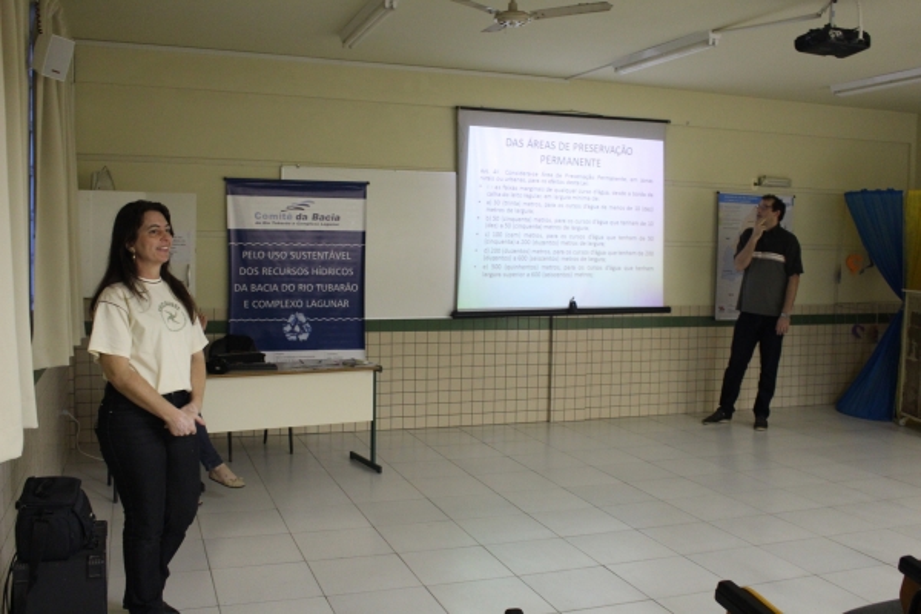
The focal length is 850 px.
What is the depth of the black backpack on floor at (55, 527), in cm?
277.7
